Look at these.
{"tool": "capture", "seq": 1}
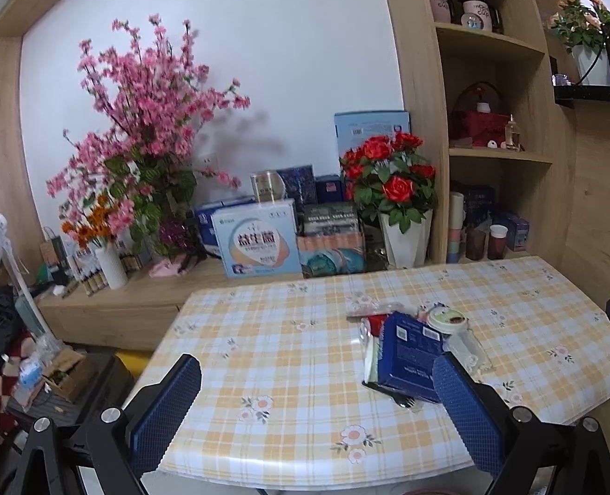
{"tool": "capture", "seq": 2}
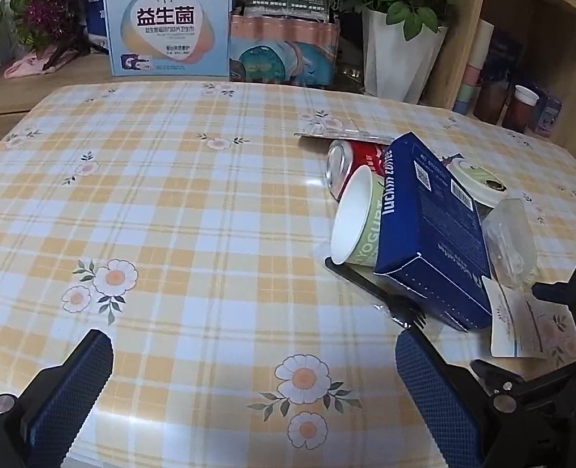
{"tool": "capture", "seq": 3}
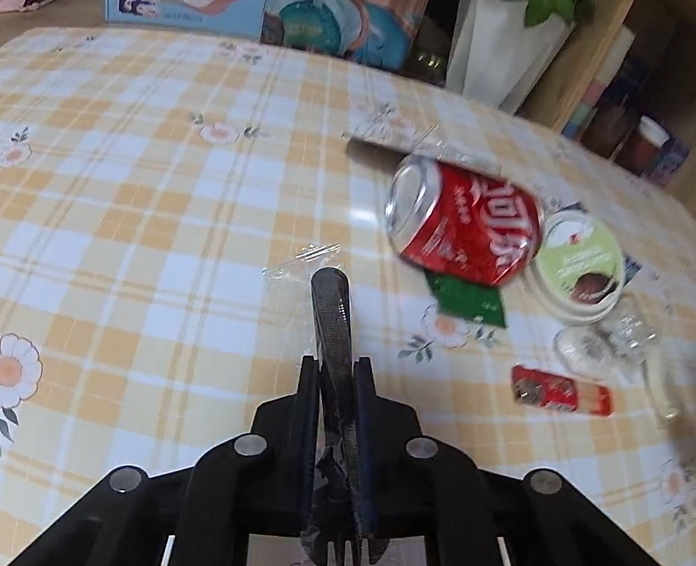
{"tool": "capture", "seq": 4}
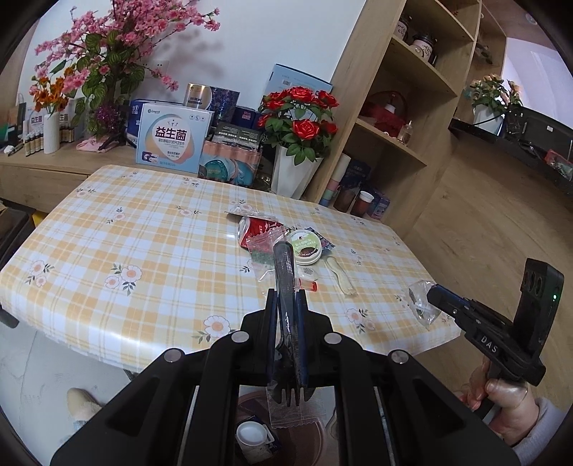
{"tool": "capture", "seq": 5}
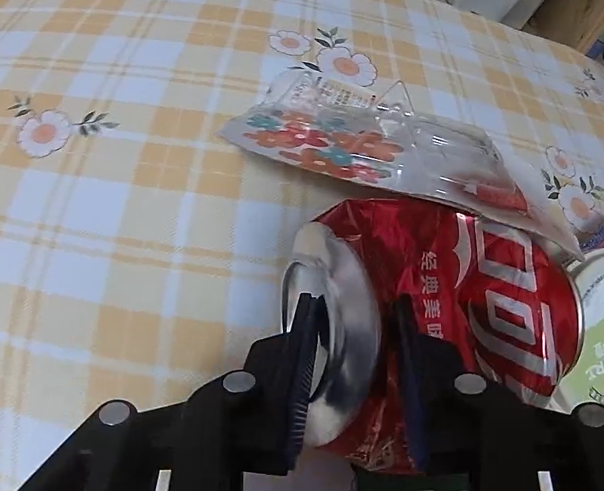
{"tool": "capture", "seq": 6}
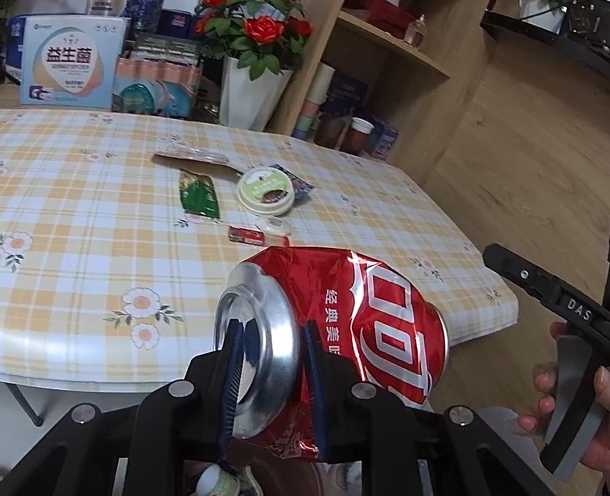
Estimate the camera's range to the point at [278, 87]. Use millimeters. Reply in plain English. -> 729 mm.
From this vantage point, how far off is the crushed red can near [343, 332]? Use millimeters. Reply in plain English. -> I'd say 125 mm.
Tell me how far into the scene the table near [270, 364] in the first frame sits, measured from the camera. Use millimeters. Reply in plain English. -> It's 543 mm away.
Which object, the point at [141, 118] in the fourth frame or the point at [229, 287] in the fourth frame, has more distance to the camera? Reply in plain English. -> The point at [141, 118] in the fourth frame is deeper.
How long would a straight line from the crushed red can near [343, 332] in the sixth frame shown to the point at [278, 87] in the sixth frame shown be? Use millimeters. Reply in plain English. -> It's about 742 mm.
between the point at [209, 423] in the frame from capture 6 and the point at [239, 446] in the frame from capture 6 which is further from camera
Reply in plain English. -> The point at [239, 446] in the frame from capture 6 is the more distant one.
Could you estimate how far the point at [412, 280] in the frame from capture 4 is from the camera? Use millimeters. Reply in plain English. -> About 617 mm from the camera.
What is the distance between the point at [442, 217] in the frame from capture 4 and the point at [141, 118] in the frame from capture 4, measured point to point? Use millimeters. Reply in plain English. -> I get 1282 mm.
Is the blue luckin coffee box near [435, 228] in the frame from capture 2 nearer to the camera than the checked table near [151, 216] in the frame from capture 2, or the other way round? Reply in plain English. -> That's the blue luckin coffee box.
